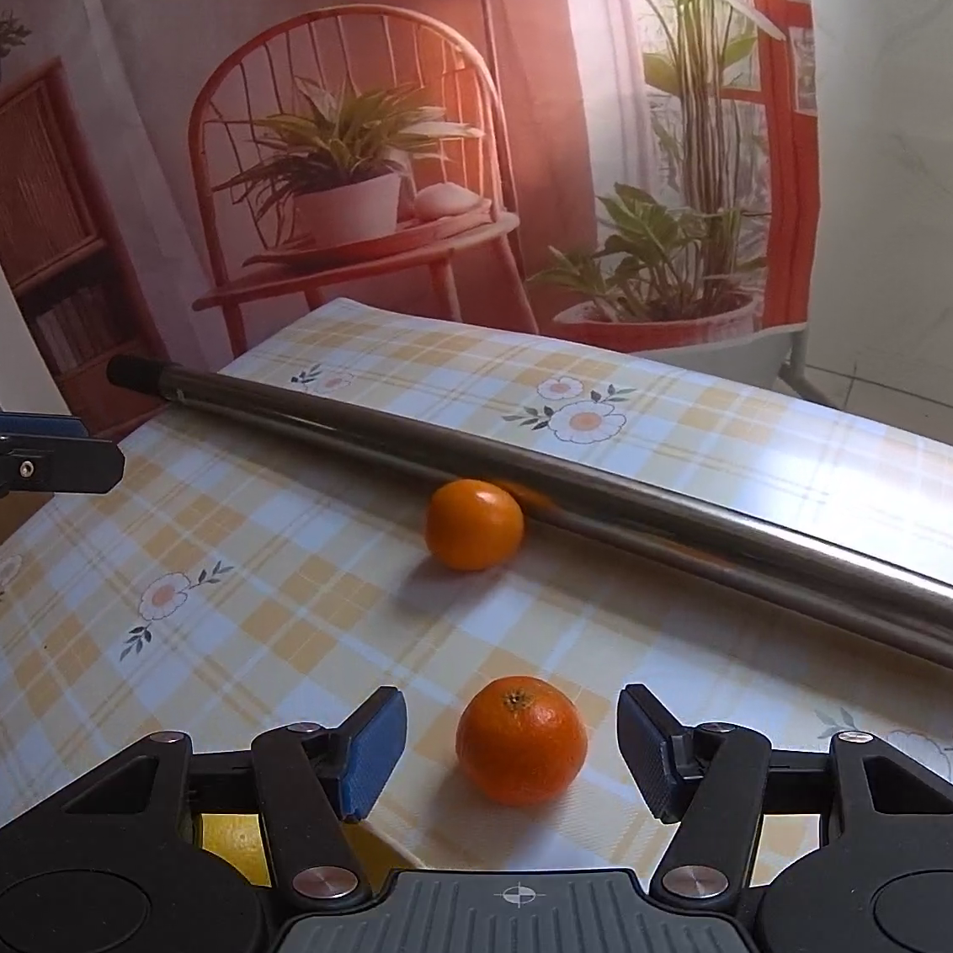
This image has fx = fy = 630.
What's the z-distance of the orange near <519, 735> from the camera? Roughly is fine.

Roughly 17 centimeters.

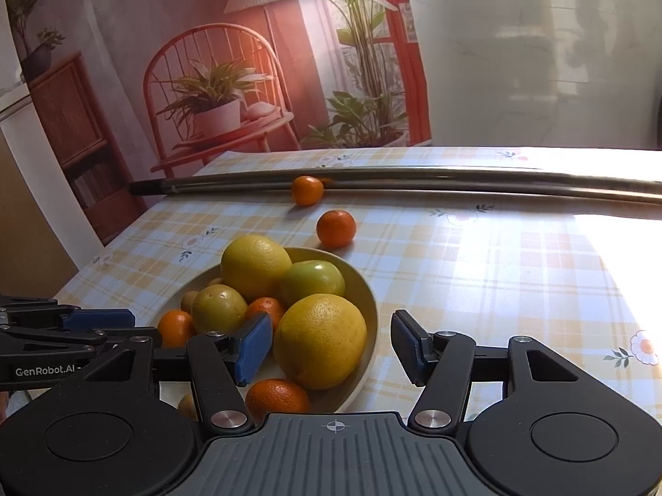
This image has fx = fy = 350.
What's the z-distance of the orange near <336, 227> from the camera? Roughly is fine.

Roughly 32 centimeters.

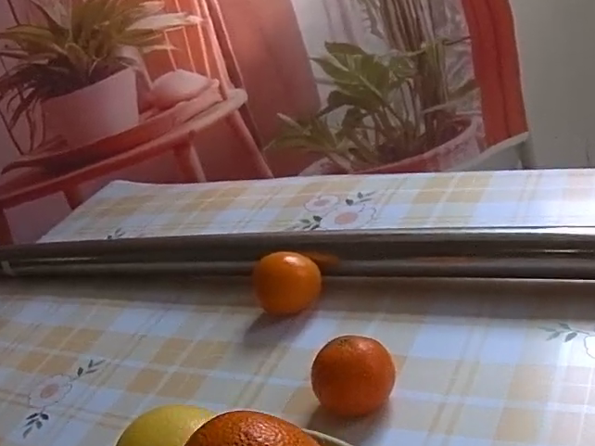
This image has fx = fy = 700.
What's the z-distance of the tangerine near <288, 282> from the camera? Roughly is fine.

Roughly 39 centimeters.

